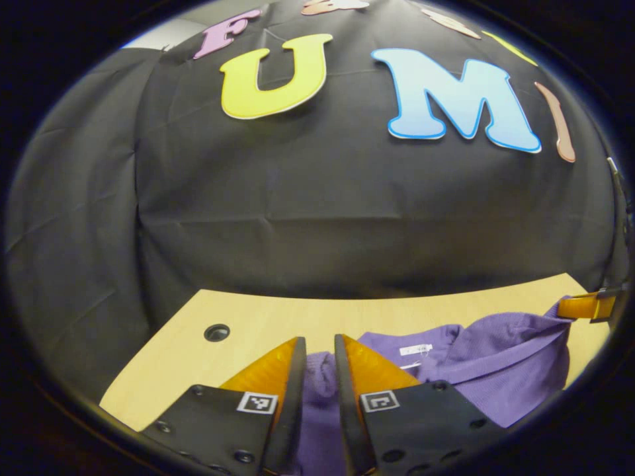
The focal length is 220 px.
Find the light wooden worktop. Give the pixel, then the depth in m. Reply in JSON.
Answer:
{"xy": [266, 324], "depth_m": 0.384}

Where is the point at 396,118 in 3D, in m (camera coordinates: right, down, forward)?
(0.169, -0.294, 0.363)

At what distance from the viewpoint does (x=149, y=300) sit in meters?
0.720

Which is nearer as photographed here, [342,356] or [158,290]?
[342,356]

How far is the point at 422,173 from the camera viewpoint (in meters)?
0.387

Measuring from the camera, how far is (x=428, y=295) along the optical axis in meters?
0.460

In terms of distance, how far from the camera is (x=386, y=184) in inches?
16.69

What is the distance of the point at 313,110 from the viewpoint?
412mm

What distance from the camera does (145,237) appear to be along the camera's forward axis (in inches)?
27.41

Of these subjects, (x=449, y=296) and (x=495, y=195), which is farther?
(x=449, y=296)

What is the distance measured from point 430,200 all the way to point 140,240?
106.7 cm

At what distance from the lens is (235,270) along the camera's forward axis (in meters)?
0.594

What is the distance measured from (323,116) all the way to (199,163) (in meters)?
0.390

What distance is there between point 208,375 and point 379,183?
1.759 feet

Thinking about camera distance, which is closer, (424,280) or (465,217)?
(465,217)

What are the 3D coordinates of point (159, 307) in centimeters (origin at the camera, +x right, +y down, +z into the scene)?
(-77.9, 38.5, 77.4)

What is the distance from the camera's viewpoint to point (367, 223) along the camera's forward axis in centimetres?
44.9

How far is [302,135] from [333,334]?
18.90 inches
